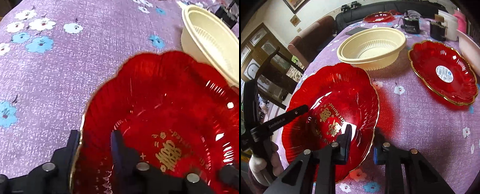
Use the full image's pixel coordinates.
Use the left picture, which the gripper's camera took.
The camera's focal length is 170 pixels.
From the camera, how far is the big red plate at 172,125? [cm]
Looks like 16.1 centimeters.
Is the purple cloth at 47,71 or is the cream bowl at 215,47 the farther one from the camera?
It's the cream bowl.
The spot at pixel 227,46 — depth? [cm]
Estimated at 23.8 centimeters.
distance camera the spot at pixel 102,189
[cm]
Estimated at 10.7 centimeters.
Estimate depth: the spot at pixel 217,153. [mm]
About 157 millimeters.
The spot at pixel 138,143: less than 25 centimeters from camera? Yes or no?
yes
